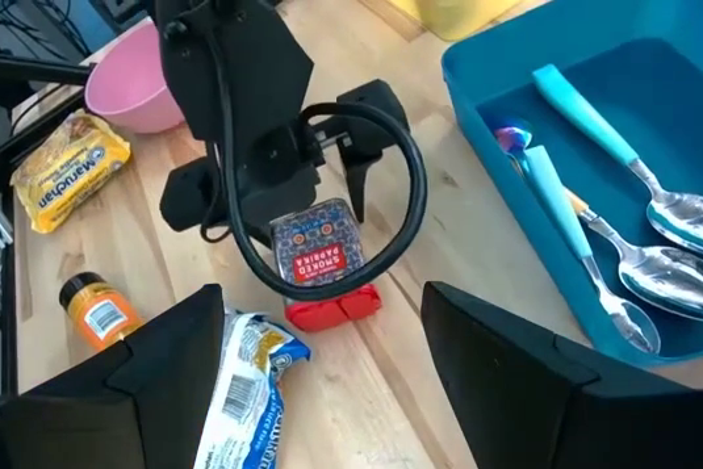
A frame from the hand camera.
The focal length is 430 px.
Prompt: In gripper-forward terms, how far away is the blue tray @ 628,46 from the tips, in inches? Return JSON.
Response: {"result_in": 11.2}

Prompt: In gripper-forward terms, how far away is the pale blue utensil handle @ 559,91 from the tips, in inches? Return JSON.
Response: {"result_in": 10.2}

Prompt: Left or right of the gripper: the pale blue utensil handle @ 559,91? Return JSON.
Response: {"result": "right"}

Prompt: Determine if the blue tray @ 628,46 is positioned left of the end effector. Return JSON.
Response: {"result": false}

